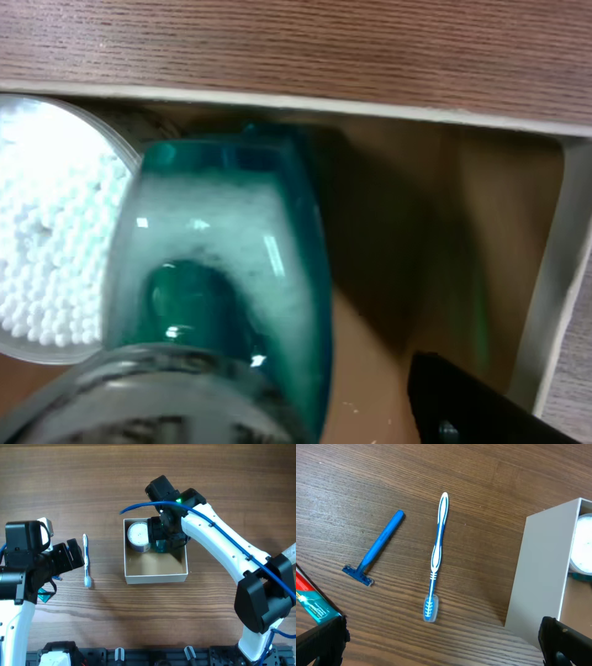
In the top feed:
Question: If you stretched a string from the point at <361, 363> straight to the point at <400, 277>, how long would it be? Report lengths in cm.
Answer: about 5.1 centimetres

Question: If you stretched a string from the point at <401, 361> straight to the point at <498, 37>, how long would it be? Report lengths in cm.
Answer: about 15.6 centimetres

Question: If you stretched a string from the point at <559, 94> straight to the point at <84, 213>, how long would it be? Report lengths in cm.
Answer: about 18.9 centimetres

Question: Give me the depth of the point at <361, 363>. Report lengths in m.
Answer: about 0.209 metres

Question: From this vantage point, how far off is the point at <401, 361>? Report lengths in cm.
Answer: about 20.8 centimetres

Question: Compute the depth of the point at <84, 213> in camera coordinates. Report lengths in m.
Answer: about 0.112 metres

